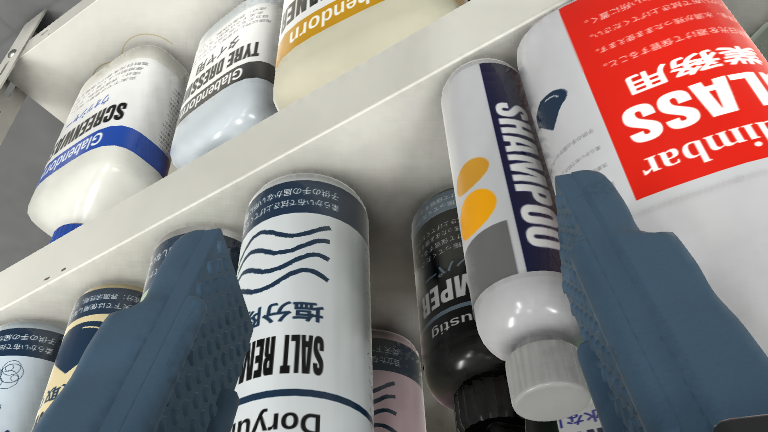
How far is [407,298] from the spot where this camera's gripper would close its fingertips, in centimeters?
23.7

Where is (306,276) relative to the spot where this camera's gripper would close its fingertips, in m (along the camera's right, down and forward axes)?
(-0.033, 0.015, 0.117)

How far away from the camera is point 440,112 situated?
294 millimetres

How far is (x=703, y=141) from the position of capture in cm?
18.7

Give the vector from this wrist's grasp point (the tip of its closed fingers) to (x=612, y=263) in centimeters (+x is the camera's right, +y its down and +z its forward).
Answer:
(3.4, -0.1, -4.3)

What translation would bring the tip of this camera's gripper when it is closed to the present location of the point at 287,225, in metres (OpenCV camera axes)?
(-0.043, -0.005, 0.136)

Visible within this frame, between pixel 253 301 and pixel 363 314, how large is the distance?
4.4 centimetres

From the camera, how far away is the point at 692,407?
8.1 centimetres

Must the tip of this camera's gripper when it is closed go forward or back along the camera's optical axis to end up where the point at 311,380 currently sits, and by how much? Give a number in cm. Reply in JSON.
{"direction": "forward", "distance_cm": 8.6}

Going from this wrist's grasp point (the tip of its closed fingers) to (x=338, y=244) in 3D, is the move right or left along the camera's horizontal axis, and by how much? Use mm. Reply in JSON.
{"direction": "left", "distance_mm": 21}

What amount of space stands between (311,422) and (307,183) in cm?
11.4

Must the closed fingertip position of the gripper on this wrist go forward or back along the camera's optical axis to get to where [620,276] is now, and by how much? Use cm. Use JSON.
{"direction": "back", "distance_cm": 4.6}

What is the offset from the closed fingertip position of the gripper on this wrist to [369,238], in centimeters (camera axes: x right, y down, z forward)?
(-1.0, 0.2, 19.7)

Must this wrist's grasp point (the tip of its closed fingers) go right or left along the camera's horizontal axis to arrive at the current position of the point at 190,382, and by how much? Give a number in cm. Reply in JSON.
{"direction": "left", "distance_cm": 3.6}

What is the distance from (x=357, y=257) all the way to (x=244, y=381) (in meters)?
0.075

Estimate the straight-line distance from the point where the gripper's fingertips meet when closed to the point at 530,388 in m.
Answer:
0.058

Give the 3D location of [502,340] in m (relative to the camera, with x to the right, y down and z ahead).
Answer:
(0.034, 0.036, 0.197)

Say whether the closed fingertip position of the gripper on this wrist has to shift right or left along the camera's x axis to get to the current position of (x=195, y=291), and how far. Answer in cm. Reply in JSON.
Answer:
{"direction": "left", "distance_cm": 3.8}

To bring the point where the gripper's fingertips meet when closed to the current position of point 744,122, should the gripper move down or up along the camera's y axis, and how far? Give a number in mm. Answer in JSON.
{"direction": "up", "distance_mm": 34}

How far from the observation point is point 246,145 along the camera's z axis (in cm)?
33.3
